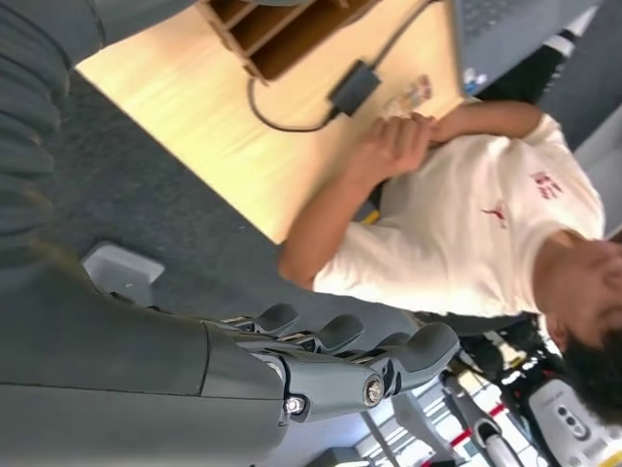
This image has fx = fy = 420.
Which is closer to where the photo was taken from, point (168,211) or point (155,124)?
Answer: Point (155,124).
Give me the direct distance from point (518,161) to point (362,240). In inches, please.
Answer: 12.7 in.
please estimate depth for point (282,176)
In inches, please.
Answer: 25.5 in.
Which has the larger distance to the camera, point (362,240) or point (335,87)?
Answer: Point (362,240).
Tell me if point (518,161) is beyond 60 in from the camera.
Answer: No.
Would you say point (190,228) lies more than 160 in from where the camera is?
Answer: No.
